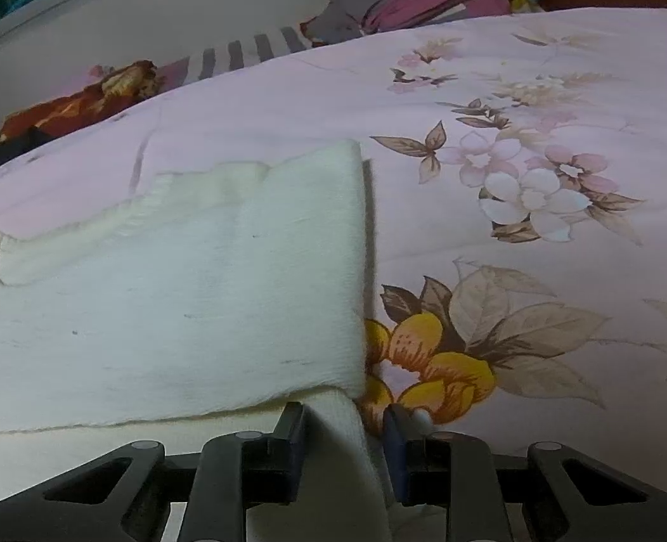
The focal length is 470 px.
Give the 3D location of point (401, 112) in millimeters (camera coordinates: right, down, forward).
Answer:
(47, -113, 322)

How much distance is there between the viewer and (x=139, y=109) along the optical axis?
0.439 m

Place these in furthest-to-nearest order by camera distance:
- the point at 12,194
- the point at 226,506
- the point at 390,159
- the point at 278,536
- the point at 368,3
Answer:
the point at 368,3
the point at 12,194
the point at 390,159
the point at 278,536
the point at 226,506

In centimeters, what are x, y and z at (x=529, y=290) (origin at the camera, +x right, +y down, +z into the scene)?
(8.3, 0.8, 18.9)

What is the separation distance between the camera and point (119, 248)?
10.00 inches

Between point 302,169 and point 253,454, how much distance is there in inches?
8.09

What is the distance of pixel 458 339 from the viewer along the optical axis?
7.02 inches

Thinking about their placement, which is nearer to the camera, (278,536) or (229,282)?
(278,536)

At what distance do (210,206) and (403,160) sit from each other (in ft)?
0.382

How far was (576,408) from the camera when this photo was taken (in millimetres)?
145

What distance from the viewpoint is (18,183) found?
379 millimetres

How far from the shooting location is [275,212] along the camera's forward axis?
246 millimetres

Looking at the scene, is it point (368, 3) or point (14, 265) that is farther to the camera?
point (368, 3)

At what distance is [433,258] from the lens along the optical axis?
0.699ft

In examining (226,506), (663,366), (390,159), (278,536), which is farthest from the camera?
(390,159)

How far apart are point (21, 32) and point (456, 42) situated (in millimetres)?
1888

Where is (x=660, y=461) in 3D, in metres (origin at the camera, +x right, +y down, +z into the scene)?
(0.110, 0.063, 0.122)

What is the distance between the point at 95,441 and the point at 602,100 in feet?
1.237

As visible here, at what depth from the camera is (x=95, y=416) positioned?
170mm

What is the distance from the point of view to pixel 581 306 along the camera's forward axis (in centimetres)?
17.6

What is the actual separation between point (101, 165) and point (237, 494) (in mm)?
355

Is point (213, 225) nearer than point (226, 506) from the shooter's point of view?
No

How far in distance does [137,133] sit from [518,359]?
36.2 cm
